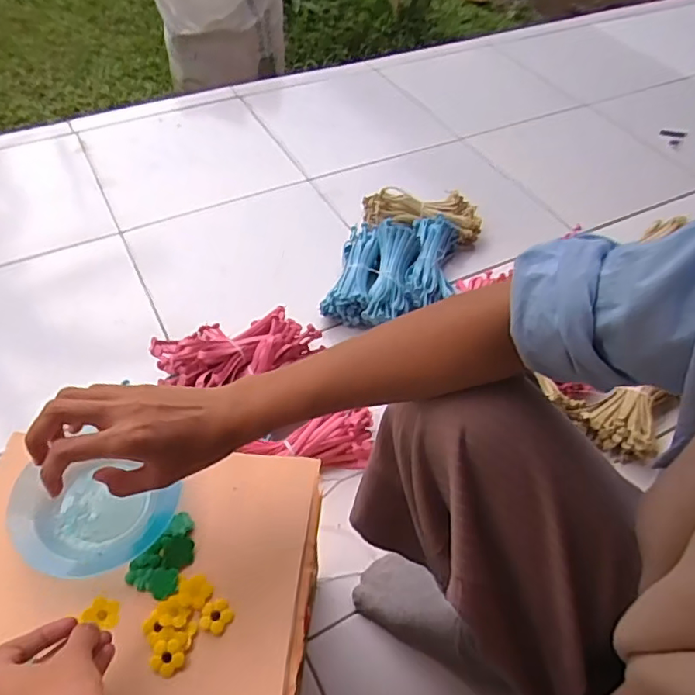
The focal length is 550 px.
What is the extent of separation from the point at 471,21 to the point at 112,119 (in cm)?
177.7

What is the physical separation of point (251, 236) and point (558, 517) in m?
0.892

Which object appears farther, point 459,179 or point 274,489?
point 459,179

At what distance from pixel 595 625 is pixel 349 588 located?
1.099 ft

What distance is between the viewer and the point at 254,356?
0.766m

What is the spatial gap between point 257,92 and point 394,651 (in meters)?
1.228

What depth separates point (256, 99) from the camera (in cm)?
133.8

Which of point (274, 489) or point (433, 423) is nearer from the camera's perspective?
point (433, 423)

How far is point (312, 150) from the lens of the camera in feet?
4.889

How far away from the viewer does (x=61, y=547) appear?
0.424m

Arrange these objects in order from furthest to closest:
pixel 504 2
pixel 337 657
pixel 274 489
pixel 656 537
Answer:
1. pixel 504 2
2. pixel 337 657
3. pixel 274 489
4. pixel 656 537

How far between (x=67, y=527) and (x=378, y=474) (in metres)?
0.257

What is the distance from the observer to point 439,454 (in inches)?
14.65

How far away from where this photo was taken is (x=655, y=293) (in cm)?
26.4

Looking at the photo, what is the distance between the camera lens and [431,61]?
1444 mm

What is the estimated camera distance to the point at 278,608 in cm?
41.1

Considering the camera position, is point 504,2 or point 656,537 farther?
point 504,2

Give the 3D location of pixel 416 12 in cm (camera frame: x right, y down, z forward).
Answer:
(25.6, -123.2, 204.3)

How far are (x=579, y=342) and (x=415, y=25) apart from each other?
210.8 centimetres

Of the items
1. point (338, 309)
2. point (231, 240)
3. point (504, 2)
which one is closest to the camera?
point (338, 309)

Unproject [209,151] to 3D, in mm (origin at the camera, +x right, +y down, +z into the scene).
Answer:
(-317, -451, 1276)

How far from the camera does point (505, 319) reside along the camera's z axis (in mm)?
351

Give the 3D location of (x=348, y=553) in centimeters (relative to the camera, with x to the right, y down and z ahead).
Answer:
(0.1, 24.9, 67.1)
